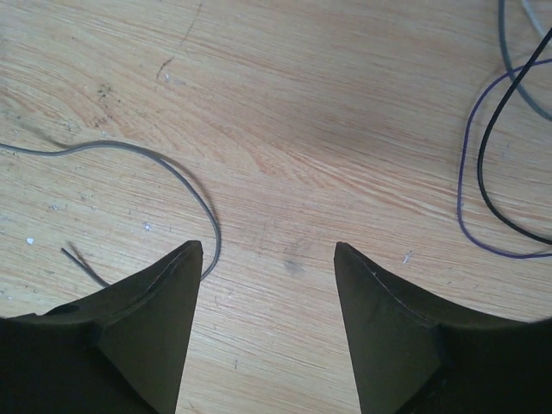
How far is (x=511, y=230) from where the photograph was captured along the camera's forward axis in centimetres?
20.7

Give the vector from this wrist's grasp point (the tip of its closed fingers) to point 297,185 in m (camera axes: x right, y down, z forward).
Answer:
(0.018, -0.033, 0.066)

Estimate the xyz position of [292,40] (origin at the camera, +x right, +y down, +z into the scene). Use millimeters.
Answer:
(9, -97, 195)

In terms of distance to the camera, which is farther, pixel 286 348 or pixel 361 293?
pixel 286 348

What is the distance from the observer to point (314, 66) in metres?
0.197

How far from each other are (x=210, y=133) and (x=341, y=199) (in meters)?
0.093

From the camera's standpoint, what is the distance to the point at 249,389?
25.6 centimetres

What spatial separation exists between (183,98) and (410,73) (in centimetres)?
13.6

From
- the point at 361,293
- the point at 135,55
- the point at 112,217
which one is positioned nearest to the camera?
the point at 361,293

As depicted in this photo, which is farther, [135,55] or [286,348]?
[286,348]

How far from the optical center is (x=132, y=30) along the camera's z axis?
203mm

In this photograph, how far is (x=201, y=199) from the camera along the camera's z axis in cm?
22.4

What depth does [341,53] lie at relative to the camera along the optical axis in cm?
19.4

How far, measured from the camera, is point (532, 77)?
0.609 feet

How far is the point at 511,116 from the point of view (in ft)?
0.629

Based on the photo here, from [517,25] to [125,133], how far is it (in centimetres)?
23.7

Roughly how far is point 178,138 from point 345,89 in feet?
0.354

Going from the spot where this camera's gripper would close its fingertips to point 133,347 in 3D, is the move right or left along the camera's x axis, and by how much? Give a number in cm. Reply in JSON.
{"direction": "left", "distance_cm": 2.7}

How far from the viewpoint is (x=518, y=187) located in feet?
0.657

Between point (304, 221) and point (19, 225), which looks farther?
point (19, 225)

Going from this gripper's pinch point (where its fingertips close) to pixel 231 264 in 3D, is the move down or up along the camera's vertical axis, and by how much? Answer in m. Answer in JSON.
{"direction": "down", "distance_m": 0.020}

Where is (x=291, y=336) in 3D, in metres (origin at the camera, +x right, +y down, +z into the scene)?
(0.010, 0.091, 0.241)

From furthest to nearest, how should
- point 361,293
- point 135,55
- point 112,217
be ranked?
point 112,217, point 135,55, point 361,293

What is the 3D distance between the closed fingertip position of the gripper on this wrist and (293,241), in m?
0.077

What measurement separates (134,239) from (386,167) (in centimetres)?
17.5

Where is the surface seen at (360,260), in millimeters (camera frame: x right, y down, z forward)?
(28, 18, 117)

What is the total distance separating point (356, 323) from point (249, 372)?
169 mm
